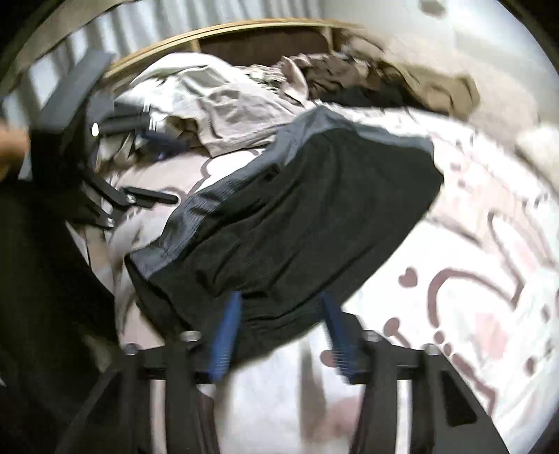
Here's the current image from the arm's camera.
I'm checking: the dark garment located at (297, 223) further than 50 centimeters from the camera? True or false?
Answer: false
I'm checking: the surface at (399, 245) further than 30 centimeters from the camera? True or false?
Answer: false
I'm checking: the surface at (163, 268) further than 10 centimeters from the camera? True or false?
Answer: true
